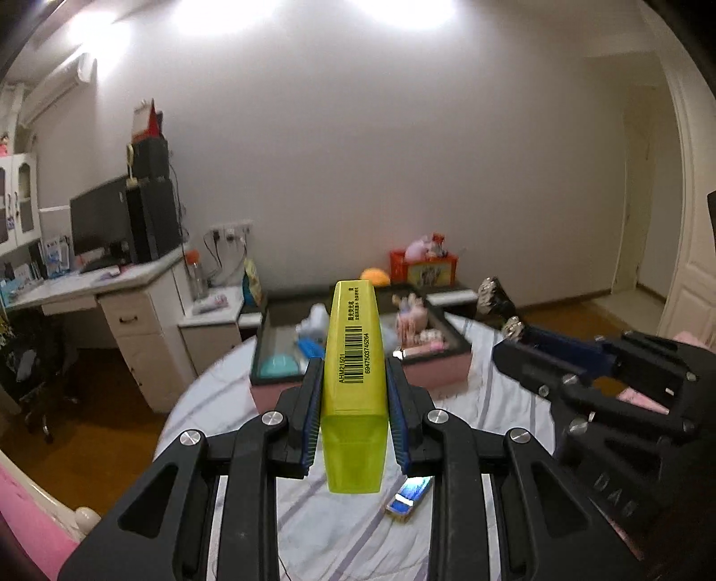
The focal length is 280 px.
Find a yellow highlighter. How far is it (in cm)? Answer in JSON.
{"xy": [354, 410], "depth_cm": 9.3}
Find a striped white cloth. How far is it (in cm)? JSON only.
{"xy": [219, 404], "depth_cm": 30.6}
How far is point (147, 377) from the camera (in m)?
0.974
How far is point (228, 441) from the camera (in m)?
0.070
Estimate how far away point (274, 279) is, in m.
1.458
